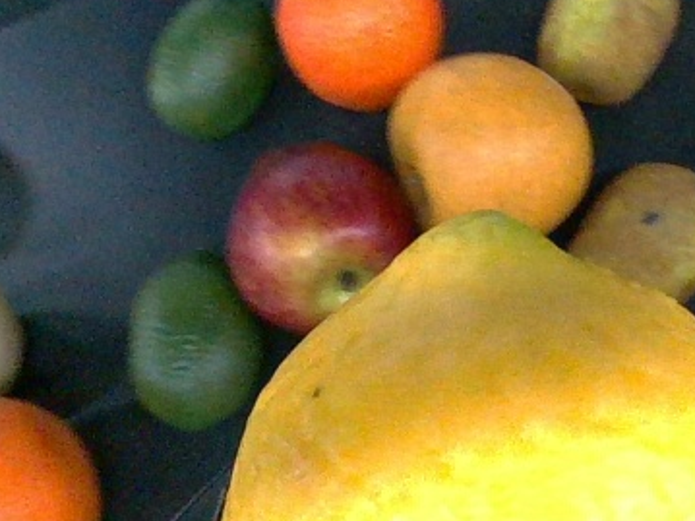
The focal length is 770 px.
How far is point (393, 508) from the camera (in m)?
0.063
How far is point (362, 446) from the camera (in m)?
0.067
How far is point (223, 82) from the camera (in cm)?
38.0
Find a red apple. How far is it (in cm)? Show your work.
Position in the image: (322, 219)
Edge pixels: (236, 285), (376, 165)
Size in pixels = √((376 - 236)² + (285 - 165)²) = 184 px
Real size ≈ 7.9 cm
Depth = focal length · real size / size in pixels = 770 · 7.9 / 184 = 33.1 cm
